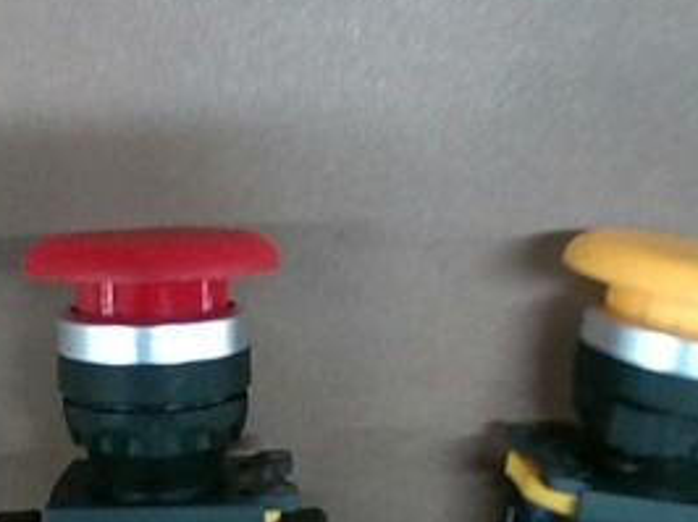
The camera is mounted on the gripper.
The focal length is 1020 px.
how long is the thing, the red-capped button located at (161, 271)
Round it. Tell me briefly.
Lengthwise, the red-capped button located at (161, 271) comes in at around 0.03 m.

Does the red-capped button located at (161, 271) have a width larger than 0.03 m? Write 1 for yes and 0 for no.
0

